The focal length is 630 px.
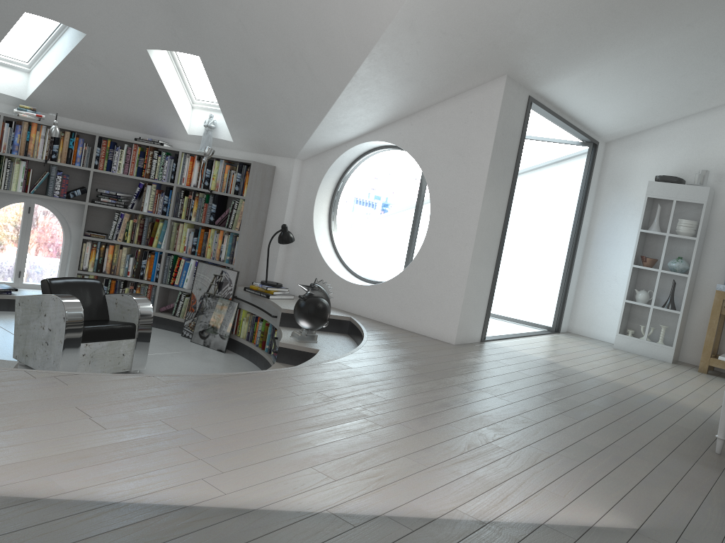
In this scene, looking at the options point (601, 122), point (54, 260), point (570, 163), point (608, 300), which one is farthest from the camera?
point (54, 260)

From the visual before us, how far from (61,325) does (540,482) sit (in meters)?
3.71

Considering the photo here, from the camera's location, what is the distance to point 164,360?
5967 mm

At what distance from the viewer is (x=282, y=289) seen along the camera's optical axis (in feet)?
21.3

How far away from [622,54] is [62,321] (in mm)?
5127

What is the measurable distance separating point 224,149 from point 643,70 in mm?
4503

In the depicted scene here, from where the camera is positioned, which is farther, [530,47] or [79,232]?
[79,232]

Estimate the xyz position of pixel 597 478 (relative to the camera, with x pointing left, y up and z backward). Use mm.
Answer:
(-1094, -1053, -2924)

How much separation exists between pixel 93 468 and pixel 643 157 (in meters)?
7.29

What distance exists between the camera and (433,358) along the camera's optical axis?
16.1 feet

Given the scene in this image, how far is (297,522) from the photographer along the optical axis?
202cm

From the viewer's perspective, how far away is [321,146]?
6.58 meters

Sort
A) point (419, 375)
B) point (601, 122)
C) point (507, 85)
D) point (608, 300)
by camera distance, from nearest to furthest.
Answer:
point (419, 375), point (507, 85), point (601, 122), point (608, 300)

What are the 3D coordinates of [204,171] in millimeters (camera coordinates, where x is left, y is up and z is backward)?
(1780, 915, -7058)

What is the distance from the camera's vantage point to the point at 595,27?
16.2 ft

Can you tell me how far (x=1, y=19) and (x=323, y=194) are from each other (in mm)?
3370

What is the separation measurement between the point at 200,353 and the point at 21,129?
299 centimetres

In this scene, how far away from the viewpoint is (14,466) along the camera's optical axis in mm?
2039

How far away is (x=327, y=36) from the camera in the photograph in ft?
16.0

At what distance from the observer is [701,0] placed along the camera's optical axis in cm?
476

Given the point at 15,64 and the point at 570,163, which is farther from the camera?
the point at 570,163

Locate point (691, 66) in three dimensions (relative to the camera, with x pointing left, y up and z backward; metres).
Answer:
(-3.12, 1.77, -5.96)

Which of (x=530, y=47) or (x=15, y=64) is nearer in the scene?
(x=530, y=47)
